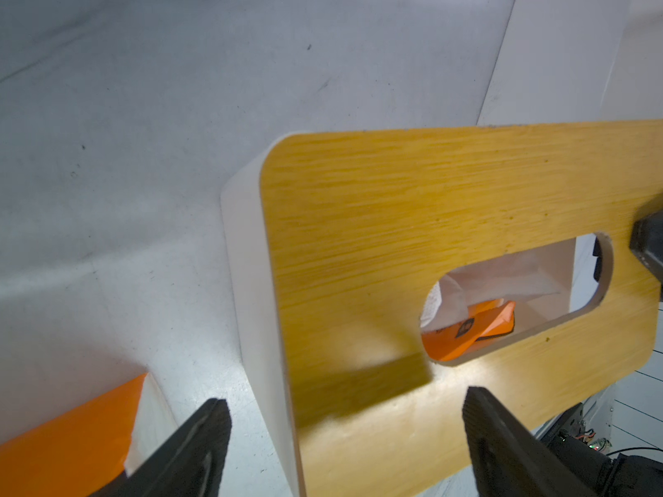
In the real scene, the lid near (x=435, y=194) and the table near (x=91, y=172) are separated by 147 mm, point to point.
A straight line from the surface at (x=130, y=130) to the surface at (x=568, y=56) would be 305 mm long.
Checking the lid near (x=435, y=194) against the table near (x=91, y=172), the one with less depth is the lid.
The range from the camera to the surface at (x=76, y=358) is 131 mm.
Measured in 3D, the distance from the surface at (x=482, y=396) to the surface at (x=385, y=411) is 30 mm.
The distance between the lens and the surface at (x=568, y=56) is 218 mm.
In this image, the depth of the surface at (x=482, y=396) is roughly 83 mm.
